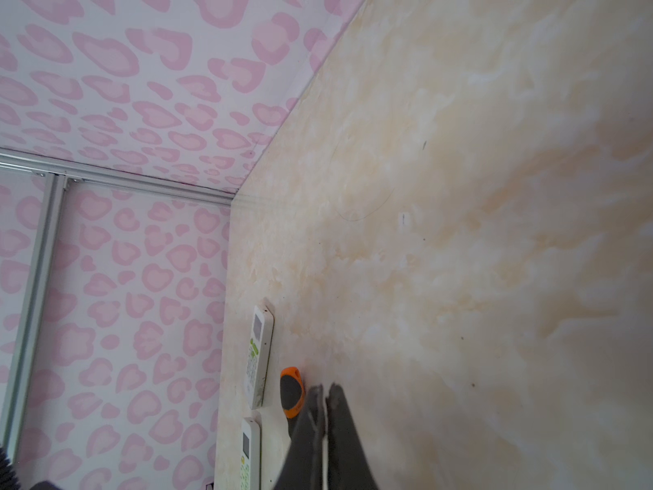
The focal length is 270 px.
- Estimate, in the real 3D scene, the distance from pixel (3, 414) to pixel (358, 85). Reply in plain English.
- Somewhere around 0.859 metres.
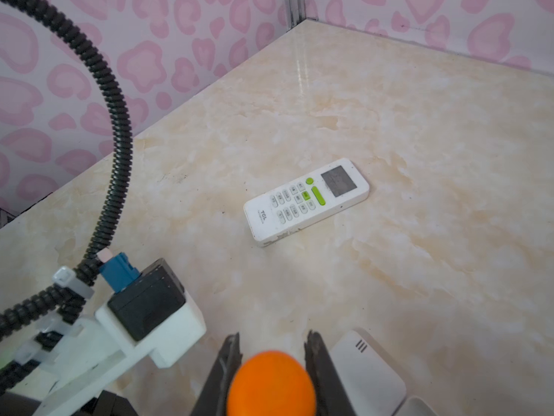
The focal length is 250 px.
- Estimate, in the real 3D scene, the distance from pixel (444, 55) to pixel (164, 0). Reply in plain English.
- Somewhere around 0.487 metres.
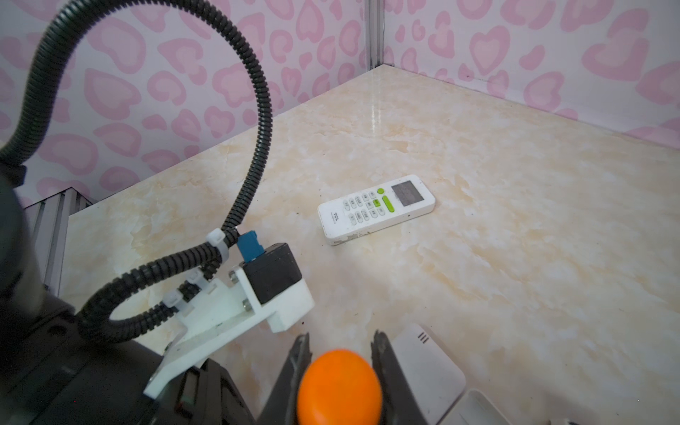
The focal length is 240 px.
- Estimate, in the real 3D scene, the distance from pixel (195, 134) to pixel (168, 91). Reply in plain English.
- Somewhere around 0.085 metres.
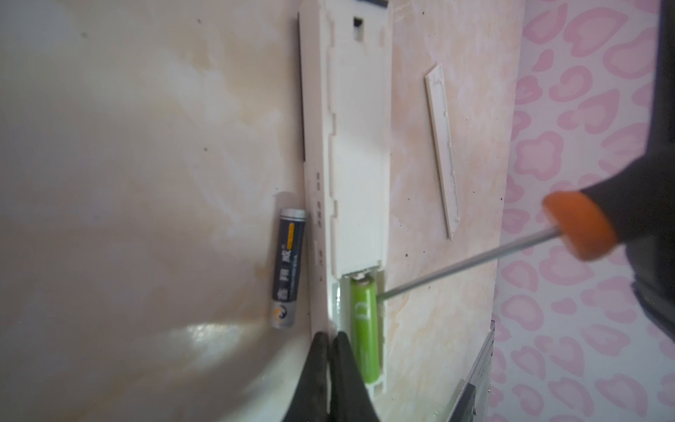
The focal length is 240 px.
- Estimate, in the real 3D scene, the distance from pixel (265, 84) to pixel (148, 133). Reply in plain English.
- Somewhere around 0.039 metres.
